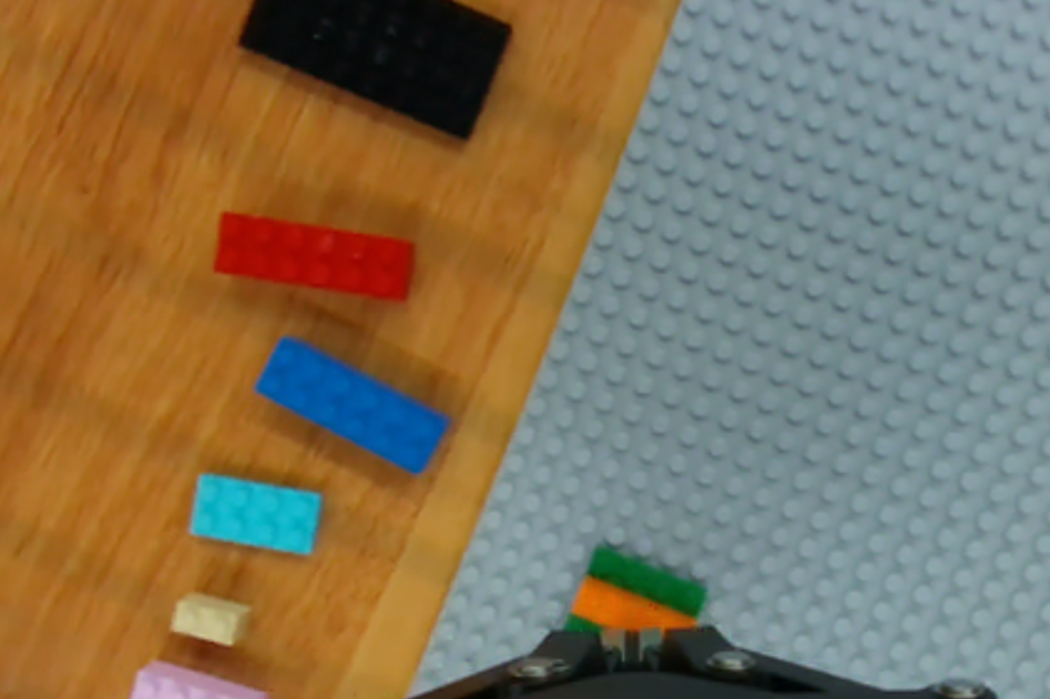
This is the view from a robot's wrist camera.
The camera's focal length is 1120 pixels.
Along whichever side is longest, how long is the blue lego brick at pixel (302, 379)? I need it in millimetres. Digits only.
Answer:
47
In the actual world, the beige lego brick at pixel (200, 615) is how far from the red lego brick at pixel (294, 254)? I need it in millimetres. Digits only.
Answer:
97
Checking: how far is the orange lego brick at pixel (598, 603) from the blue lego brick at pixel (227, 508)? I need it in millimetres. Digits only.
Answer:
101
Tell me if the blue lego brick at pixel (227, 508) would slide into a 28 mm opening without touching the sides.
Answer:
Yes
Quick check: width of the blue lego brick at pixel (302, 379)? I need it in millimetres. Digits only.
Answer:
17
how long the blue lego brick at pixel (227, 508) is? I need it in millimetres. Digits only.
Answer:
33
